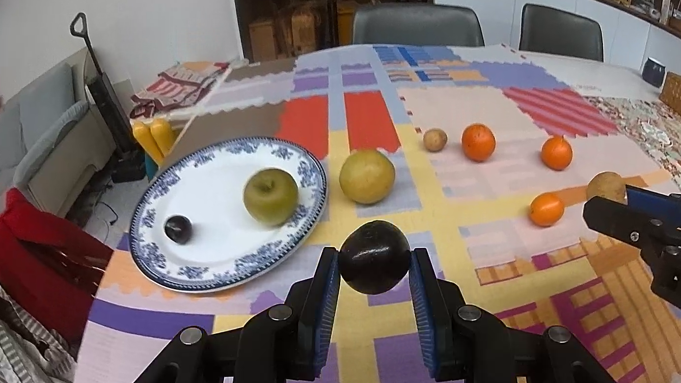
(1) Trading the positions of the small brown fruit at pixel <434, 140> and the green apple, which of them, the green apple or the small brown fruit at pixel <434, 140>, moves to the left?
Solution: The small brown fruit.
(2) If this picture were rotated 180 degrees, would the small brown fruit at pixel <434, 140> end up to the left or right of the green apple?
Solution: Left.
